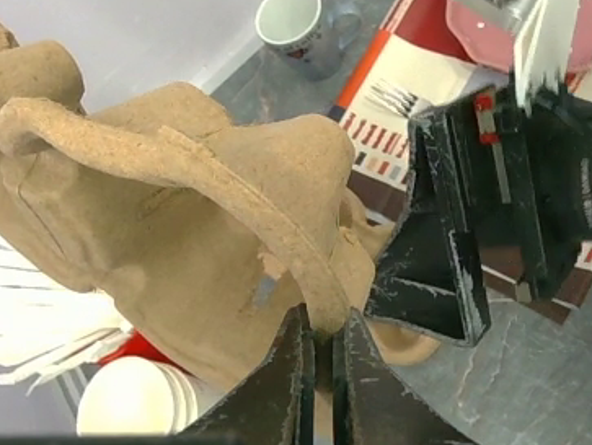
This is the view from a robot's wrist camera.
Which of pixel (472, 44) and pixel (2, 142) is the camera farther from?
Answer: pixel (472, 44)
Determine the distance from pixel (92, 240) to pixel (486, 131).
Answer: around 0.166 meters
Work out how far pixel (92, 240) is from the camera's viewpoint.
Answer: around 0.166 meters
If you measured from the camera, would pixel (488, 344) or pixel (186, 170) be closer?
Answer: pixel (186, 170)
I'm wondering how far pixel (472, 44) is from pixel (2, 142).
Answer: around 0.534 meters
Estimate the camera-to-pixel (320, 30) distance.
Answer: around 0.614 meters
